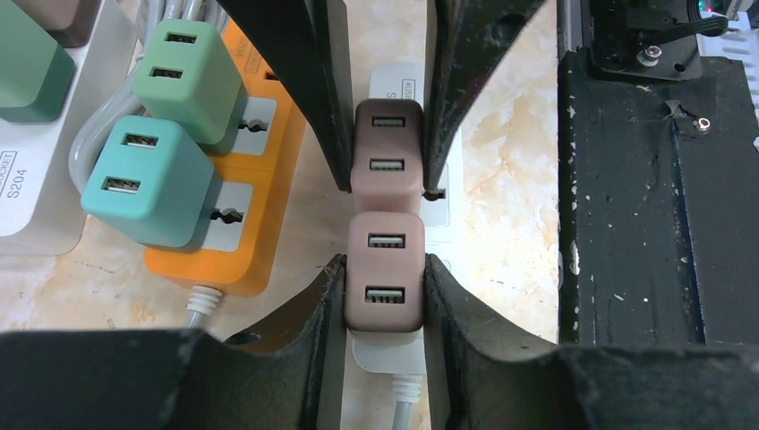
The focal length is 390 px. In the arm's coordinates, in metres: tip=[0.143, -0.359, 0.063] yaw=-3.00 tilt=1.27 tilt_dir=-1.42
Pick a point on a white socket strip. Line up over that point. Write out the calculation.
White socket strip: at (43, 215)
Where the gripper would land: (385, 265)
Offset right in the picture ≈ -0.162 m
Offset up in the picture ≈ 0.029 m
Picture right, in the arm's axes = (cos(yaw), sin(yaw)) = (cos(-3.00), sin(-3.00)) = (-0.990, -0.141)
Picture up, in the arm's axes = (-sin(yaw), cos(yaw)) = (0.141, -0.990)
Move = offset right × picture right + offset up × picture up = -0.162 × (-0.990, -0.141) + 0.029 × (0.141, -0.990) = (0.164, -0.006) m
Goal = tip + move = (0.143, -0.359) + (0.164, -0.006) = (0.307, -0.365) m
Length of the move = √(0.164² + (-0.006)²) = 0.164 m
Lined up before the move (within 0.02 m)? 0.164 ≥ 0.02, so no
